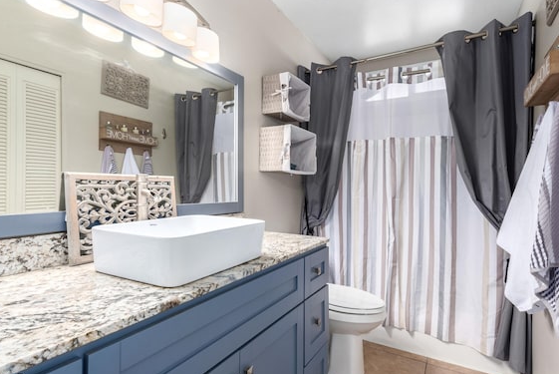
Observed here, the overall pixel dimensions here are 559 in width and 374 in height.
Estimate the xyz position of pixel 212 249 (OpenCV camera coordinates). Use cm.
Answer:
(-19, 18, 84)

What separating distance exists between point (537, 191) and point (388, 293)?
1257mm

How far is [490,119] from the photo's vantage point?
179cm

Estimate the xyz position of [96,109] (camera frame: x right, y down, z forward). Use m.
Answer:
(-0.65, -0.28, 1.03)

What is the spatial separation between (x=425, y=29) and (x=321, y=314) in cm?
210

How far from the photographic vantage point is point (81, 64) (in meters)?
0.99

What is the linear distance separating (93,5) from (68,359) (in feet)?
3.49

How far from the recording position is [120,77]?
3.65 ft

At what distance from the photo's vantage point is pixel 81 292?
2.27 ft

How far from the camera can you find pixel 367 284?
2.26 m

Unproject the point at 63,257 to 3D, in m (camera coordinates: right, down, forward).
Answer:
(-0.69, 0.23, 0.93)

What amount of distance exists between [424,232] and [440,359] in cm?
87

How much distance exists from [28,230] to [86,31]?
2.23 ft

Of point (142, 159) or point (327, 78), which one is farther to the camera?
point (327, 78)

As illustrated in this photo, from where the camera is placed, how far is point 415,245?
2.11 metres

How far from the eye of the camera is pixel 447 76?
6.22 feet

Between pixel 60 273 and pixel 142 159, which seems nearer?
pixel 60 273

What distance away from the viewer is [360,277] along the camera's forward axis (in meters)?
2.28

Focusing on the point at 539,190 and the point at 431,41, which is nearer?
the point at 539,190

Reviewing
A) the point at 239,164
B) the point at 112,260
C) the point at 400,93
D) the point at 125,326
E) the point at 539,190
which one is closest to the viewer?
the point at 125,326

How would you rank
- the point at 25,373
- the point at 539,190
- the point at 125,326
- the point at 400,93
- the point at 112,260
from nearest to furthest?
the point at 25,373 < the point at 125,326 < the point at 112,260 < the point at 539,190 < the point at 400,93

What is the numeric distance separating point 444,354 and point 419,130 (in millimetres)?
1550

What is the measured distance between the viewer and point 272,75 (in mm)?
1915
